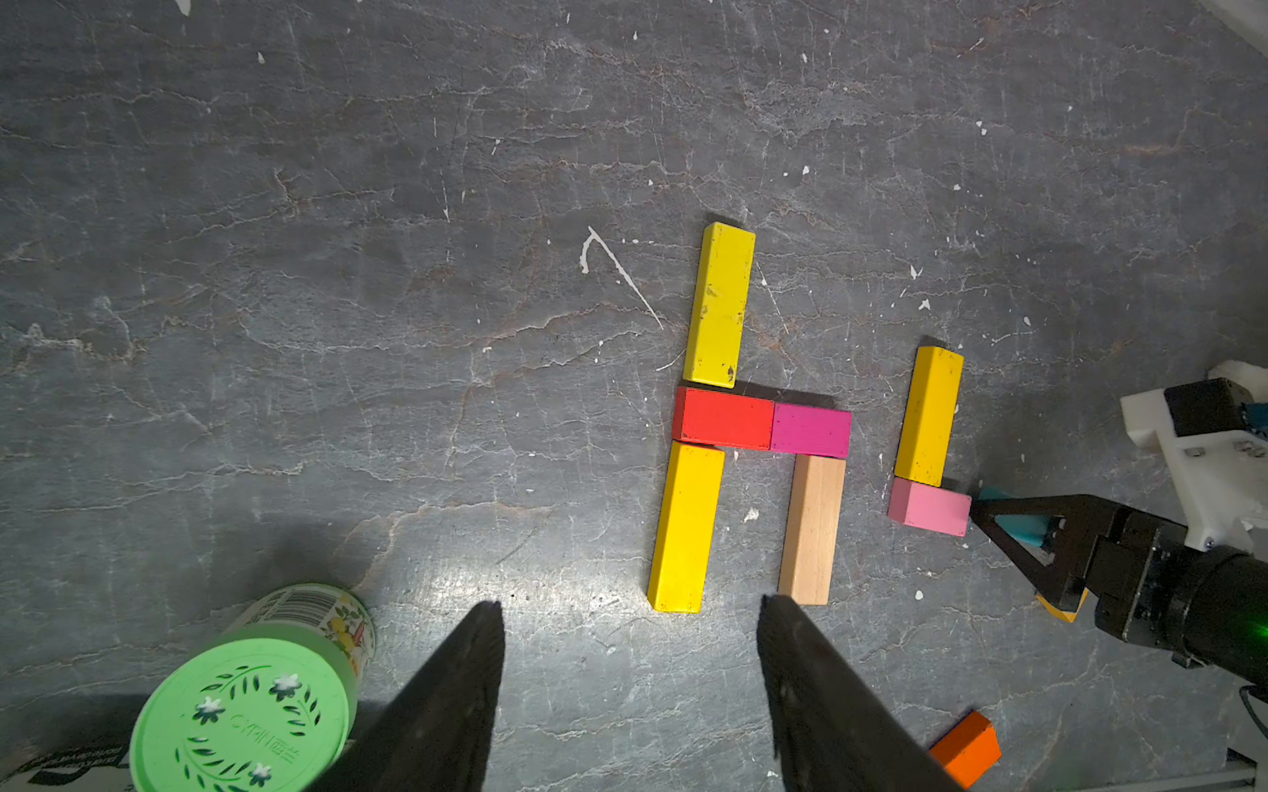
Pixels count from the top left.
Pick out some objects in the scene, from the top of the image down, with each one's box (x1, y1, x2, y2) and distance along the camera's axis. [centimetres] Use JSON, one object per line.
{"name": "yellow wooden block", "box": [684, 222, 756, 387], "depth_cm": 26.0}
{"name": "yellow wooden block", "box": [895, 346, 964, 487], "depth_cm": 30.9}
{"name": "red wooden block", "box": [672, 386, 775, 451], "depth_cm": 25.7}
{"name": "pink wooden block", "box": [770, 403, 852, 459], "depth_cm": 27.8}
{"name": "yellow wooden block", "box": [648, 442, 726, 613], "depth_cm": 25.8}
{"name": "natural wood block", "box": [778, 455, 846, 605], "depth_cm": 28.3}
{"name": "pink wooden block", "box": [889, 477, 971, 537], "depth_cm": 30.5}
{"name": "green lidded canister", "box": [131, 583, 375, 792], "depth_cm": 16.7}
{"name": "orange wooden block", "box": [929, 711, 1002, 789], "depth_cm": 32.5}

